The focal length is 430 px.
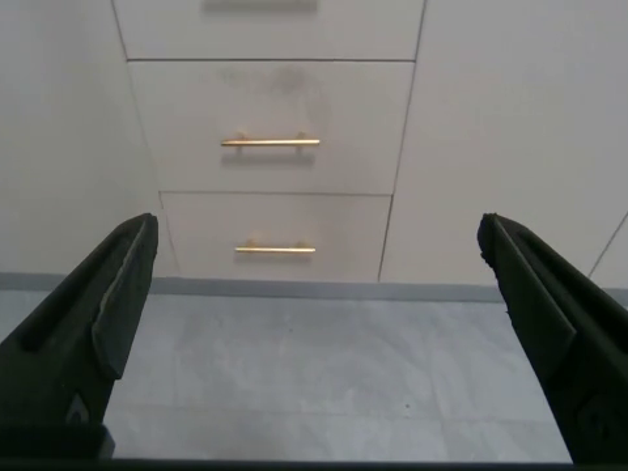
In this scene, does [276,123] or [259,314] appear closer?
[276,123]

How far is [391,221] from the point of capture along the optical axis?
73.5 centimetres

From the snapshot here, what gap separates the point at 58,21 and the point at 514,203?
709mm

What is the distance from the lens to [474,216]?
0.737 metres

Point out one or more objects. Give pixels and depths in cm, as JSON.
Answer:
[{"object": "drawers", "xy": [270, 141], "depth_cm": 62.0}]

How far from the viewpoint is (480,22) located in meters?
0.525

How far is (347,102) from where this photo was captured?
0.590 metres

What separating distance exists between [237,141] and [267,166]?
0.207ft

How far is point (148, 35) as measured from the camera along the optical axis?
523mm

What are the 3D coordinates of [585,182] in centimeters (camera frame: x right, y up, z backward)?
(42.4, 8.3, -69.0)

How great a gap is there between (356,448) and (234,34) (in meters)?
0.652

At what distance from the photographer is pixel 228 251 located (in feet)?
2.541

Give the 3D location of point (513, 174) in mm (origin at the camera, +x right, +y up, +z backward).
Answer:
(308, 94, -677)

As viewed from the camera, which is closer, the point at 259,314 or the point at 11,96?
the point at 11,96

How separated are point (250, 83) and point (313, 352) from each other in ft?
1.631

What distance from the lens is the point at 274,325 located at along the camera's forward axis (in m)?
0.836

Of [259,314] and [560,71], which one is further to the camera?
[259,314]

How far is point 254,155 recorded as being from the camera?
642 millimetres
